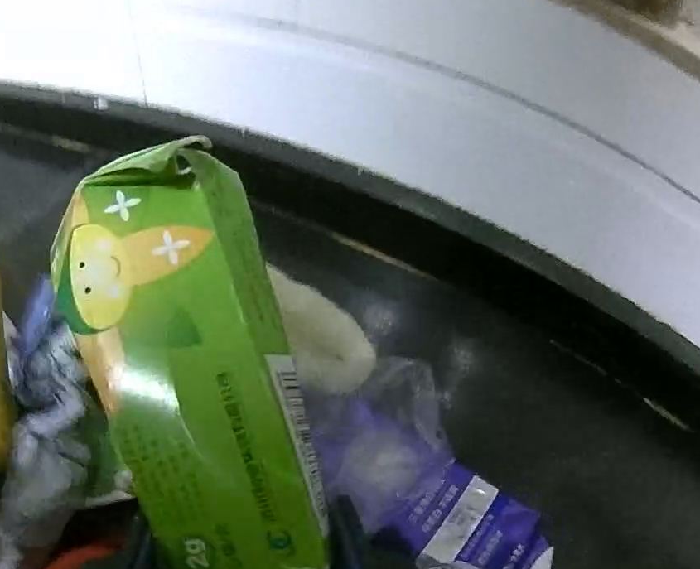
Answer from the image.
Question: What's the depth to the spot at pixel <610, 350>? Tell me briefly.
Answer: Seen from the camera, the spot at pixel <610, 350> lies at a depth of 10.0 inches.

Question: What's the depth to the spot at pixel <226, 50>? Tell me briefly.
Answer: Seen from the camera, the spot at pixel <226, 50> lies at a depth of 10.1 inches.

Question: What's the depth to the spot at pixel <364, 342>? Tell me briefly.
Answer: Seen from the camera, the spot at pixel <364, 342> lies at a depth of 7.9 inches.

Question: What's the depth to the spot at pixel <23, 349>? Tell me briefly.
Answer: Seen from the camera, the spot at pixel <23, 349> lies at a depth of 6.6 inches.

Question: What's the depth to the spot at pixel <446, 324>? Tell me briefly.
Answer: Seen from the camera, the spot at pixel <446, 324> lies at a depth of 10.6 inches.

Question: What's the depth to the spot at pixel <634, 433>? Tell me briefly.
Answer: Seen from the camera, the spot at pixel <634, 433> lies at a depth of 9.6 inches.

